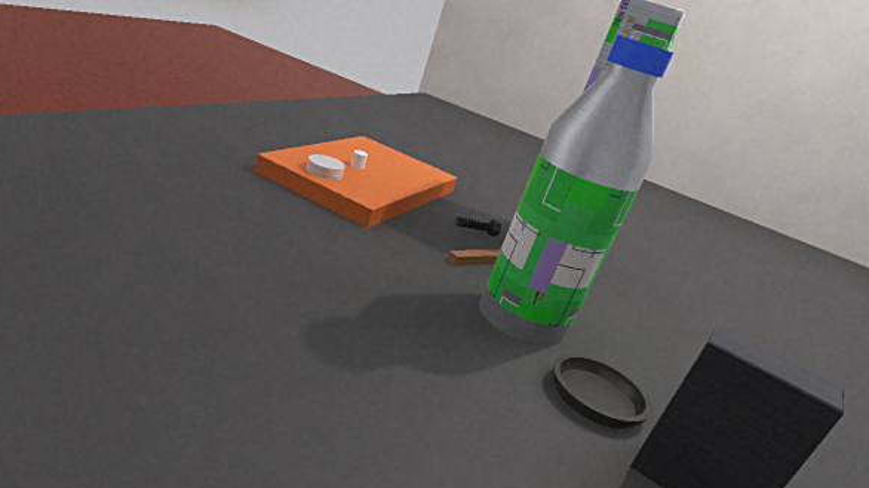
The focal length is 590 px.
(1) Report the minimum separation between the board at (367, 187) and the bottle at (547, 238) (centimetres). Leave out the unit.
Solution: 10.4
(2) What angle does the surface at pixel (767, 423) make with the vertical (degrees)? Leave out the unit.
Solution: 0
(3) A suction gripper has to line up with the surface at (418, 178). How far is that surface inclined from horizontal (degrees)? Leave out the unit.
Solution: 0
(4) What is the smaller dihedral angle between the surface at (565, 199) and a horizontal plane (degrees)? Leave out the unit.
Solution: 90
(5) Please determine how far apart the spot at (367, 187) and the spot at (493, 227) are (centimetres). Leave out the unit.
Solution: 11.1
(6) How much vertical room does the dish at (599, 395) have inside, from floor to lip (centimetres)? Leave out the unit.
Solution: 0.7
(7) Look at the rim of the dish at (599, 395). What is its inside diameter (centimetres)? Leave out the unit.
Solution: 4.8
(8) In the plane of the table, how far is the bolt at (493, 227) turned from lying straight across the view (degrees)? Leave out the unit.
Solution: 16
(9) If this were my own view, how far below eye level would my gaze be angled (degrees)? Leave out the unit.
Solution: 22
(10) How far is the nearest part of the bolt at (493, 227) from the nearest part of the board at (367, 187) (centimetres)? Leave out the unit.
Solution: 3.8
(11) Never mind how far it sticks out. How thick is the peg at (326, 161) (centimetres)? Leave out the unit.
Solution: 3.0
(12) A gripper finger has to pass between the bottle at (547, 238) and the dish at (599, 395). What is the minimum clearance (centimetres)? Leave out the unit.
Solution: 1.9
